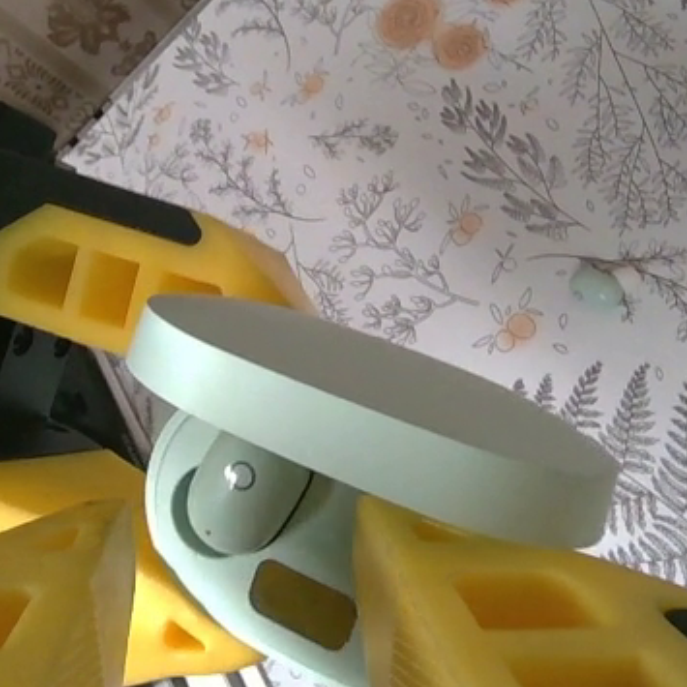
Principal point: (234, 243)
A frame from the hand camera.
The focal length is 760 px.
Suppose the fingertips of the gripper sit at the origin. Along the camera axes, x right, y down, z forward, where is the earbud, in millimeters? -> 1, -2, 11
